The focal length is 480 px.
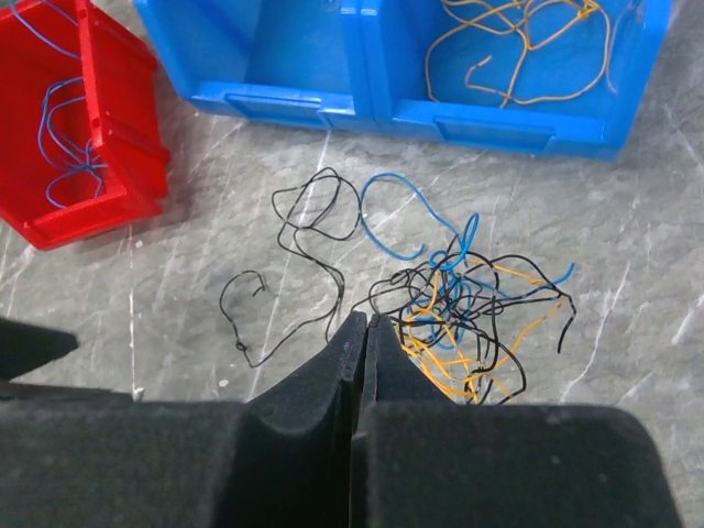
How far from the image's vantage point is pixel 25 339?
32.2cm

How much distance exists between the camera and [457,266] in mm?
336

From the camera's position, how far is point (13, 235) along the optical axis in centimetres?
46.6

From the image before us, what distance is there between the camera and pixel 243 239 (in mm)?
391

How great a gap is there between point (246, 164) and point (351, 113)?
12.1 centimetres

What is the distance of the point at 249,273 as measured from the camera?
38.6 cm

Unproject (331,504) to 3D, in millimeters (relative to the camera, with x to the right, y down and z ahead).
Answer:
(-2, 30, 61)

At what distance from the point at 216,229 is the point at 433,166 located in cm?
18.4

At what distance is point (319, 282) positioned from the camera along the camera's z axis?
36.7cm

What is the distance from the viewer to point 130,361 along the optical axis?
41.1 centimetres

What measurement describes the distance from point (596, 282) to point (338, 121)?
0.207 m

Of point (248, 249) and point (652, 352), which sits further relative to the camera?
point (248, 249)

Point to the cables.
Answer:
[452, 303]

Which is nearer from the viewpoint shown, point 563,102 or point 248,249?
point 563,102

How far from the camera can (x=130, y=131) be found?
0.372m

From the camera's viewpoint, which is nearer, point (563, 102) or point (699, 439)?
point (699, 439)

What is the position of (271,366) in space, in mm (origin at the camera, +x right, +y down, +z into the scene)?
(-61, 79, 372)

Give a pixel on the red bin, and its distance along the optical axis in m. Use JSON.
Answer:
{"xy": [138, 132], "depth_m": 0.380}

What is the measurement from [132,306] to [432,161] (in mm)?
278
